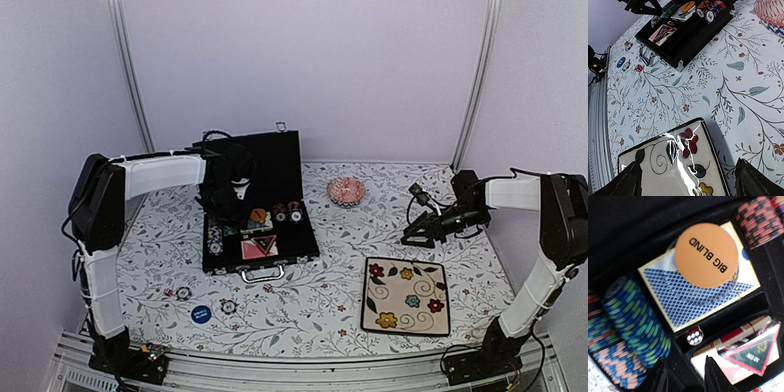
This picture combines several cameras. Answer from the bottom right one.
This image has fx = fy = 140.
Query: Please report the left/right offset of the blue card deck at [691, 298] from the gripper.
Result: That's 0.4 centimetres right.
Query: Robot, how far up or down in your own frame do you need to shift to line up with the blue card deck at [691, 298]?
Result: Moving 3.4 centimetres up aligns it.
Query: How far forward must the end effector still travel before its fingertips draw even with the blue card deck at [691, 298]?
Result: 3.8 centimetres along the approach axis.
